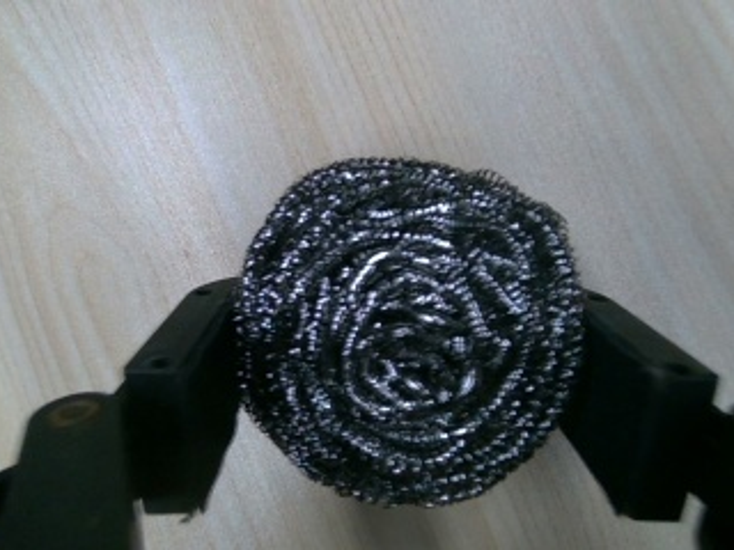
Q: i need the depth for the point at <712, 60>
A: 4.2 inches
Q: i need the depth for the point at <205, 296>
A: 3.3 inches
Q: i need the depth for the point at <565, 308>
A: 2.6 inches
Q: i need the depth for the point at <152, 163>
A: 4.5 inches
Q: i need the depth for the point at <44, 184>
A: 4.5 inches
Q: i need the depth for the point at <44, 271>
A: 4.6 inches
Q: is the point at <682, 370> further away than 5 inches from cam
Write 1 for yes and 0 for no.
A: 0
